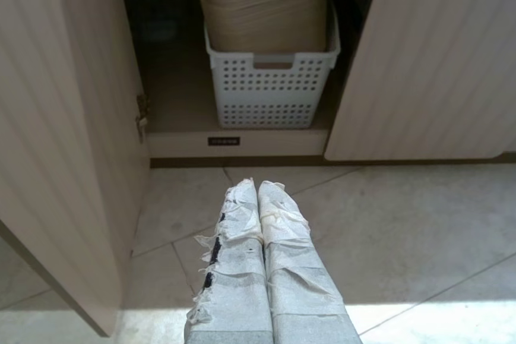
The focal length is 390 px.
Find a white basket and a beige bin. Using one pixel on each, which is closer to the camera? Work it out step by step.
White basket: at (267, 97), depth ≈ 82.4 cm
Beige bin: at (254, 25), depth ≈ 70.7 cm
Comparison: 70.7 < 82.4
Closer to the camera: beige bin
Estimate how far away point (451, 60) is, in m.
0.667
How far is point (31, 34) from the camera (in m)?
0.366
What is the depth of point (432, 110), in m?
0.765
